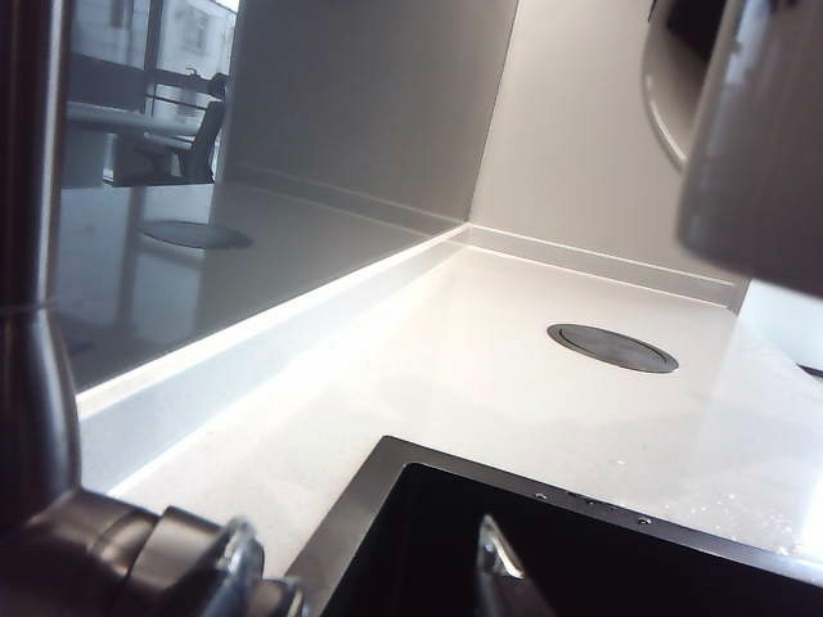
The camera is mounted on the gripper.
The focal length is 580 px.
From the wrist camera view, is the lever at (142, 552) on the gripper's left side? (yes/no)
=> yes
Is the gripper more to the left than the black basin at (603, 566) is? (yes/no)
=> yes
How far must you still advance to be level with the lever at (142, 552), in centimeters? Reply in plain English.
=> Depth-wise, along the approach, the lever at (142, 552) lies in front of the fingers by 3.3cm.
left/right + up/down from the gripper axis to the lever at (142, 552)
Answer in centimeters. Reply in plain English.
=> Aligning the claw with the lever at (142, 552) in gripper coordinates takes 6.1cm to the left and 4.4cm down.
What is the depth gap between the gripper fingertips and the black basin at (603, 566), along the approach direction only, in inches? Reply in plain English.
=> The axial distance from the jaws to the black basin at (603, 566) is 7.0in.
